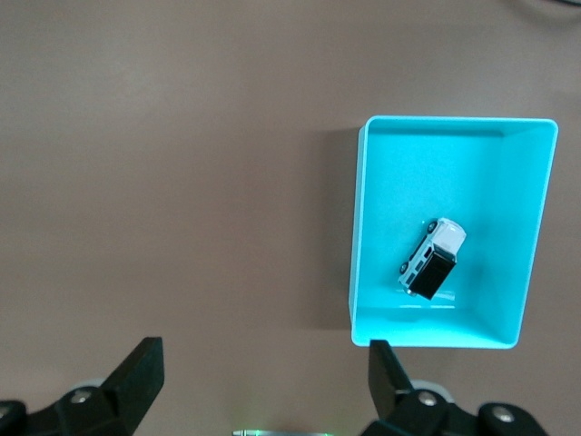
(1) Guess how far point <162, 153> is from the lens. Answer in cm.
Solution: 54.1
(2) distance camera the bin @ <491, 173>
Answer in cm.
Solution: 54.5
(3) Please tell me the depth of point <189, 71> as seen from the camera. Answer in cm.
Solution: 51.4
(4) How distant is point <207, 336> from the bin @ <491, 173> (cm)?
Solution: 54.0
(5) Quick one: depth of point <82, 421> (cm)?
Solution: 9.6
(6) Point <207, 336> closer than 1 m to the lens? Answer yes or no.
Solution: Yes
